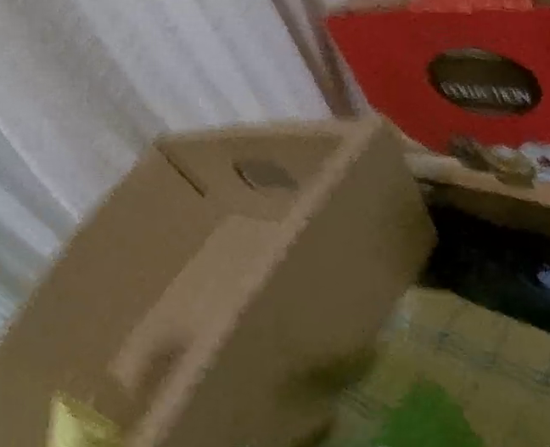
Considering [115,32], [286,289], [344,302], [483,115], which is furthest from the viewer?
[483,115]

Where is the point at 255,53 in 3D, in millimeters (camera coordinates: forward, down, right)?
(432, -145, -22)

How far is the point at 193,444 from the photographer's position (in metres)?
0.191

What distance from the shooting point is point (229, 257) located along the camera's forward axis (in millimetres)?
402

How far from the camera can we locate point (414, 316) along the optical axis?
26.8 centimetres

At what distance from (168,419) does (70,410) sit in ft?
0.541

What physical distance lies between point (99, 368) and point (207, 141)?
19.2cm

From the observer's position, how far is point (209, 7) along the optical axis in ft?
1.330

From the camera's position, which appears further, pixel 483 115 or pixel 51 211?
pixel 483 115

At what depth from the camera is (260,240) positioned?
0.396m

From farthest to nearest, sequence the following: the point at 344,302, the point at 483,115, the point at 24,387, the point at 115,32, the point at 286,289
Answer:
the point at 483,115, the point at 115,32, the point at 24,387, the point at 344,302, the point at 286,289

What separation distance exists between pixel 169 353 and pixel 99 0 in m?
0.275

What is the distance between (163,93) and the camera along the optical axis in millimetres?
424

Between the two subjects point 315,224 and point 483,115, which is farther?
point 483,115

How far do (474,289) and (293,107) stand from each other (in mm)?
346

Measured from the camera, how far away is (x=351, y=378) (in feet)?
0.846

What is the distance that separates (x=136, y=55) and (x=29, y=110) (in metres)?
0.097

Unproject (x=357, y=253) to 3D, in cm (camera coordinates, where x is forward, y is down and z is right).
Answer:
(24.5, 1.4, 3.9)

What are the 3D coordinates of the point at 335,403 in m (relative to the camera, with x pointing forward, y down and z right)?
(0.250, 0.090, 0.029)

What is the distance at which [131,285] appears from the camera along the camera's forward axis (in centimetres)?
40.6

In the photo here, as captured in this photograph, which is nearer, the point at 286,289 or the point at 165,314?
the point at 286,289

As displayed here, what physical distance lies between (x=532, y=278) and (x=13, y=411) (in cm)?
57.7

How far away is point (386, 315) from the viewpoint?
10.63 inches
